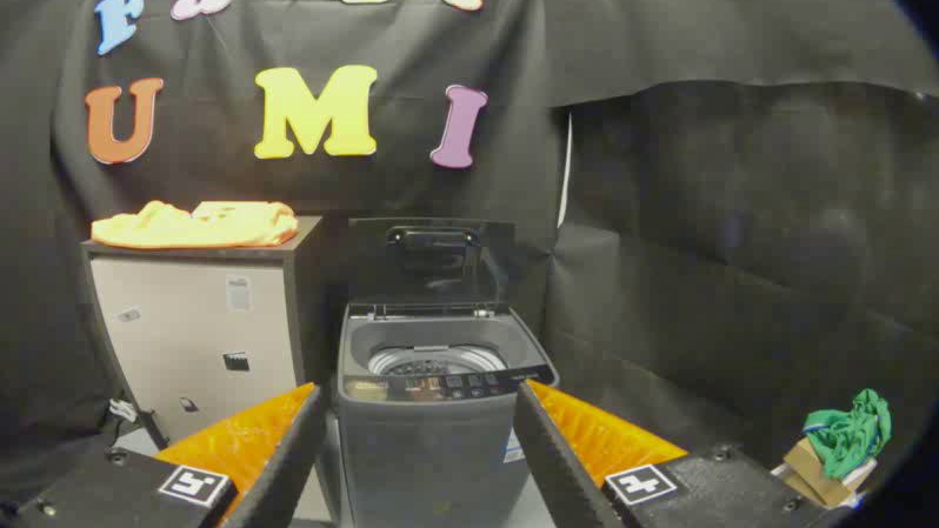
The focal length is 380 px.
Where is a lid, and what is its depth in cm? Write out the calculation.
Position in the image: (427, 259)
Endpoints: (350, 261), (509, 262)
Size in the image = √((509 - 350)² + (262 - 261)²) = 159 px
Physical size ≈ 34.4 cm
Distance from the camera = focal length × physical size / size in the image = 380 × 34.4 / 159 = 82.2 cm
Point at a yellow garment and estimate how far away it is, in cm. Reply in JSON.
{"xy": [228, 224], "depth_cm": 54.9}
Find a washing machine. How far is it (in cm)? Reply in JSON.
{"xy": [438, 359], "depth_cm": 76.8}
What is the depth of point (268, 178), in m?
1.056
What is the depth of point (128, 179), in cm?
93.9
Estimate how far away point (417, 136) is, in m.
1.119
